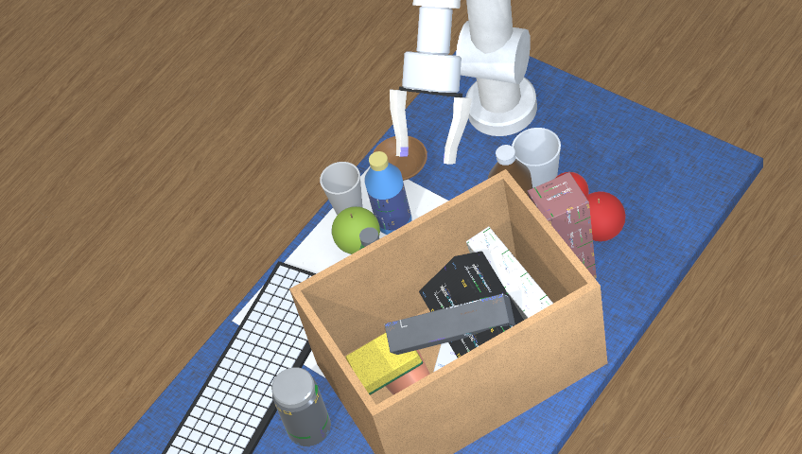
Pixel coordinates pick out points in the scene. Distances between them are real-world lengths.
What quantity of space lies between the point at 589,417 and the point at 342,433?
98.0 cm

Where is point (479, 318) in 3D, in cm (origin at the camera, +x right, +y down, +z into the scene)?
(11.5, 13.3, 243.4)

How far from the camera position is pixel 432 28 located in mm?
2477

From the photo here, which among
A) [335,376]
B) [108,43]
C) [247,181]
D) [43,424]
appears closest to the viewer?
[335,376]

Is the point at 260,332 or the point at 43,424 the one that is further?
the point at 43,424

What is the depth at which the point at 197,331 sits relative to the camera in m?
3.702

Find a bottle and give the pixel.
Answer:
(387, 194)

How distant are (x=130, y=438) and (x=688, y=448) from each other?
4.082 ft

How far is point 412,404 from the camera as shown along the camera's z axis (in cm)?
236.9

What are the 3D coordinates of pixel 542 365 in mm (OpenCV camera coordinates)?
(210, 206, 2482)

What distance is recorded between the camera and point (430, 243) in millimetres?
2565

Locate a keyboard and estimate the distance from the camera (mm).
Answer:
(247, 374), 2648 mm

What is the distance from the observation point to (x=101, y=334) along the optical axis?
12.257ft

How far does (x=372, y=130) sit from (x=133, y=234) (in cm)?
61.0

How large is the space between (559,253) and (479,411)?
26.4 centimetres

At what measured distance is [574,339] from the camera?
2.476 meters

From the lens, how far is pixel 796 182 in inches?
145.48

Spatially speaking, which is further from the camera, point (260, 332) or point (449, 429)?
point (260, 332)

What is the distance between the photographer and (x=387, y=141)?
2.873 meters
